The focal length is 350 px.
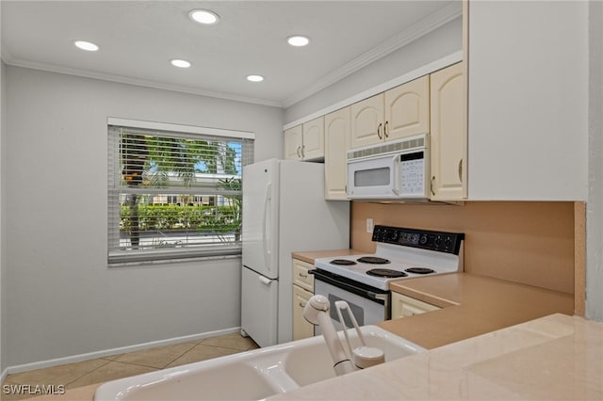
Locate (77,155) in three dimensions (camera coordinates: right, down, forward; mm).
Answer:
(-1874, -375, 2904)

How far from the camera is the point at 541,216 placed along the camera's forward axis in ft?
6.04

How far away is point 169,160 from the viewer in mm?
3328

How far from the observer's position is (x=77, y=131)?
9.52 ft

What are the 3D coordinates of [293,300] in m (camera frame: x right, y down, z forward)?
(-0.07, 0.85, 2.92)

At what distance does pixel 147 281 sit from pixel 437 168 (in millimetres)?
2654

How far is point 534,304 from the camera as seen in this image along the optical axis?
1523 millimetres

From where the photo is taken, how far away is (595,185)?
0.75 meters

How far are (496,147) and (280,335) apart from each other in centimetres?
243

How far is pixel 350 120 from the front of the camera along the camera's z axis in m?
2.78

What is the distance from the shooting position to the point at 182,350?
10.3ft

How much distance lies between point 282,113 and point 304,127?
59 cm

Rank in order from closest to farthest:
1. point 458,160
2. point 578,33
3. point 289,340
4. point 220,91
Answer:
point 578,33, point 458,160, point 289,340, point 220,91

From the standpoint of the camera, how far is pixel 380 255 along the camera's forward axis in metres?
2.79

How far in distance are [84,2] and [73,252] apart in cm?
193

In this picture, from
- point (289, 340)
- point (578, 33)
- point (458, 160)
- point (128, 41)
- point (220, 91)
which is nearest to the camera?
point (578, 33)

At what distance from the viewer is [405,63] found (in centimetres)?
237

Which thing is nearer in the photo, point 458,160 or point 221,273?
point 458,160

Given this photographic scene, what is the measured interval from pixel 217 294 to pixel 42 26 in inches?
99.7

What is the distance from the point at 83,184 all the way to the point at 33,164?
370 mm

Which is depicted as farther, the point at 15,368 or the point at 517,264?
the point at 15,368

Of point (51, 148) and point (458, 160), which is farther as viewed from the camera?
point (51, 148)

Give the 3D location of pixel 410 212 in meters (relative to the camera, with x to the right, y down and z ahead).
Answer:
(0.83, 0.09, 2.64)
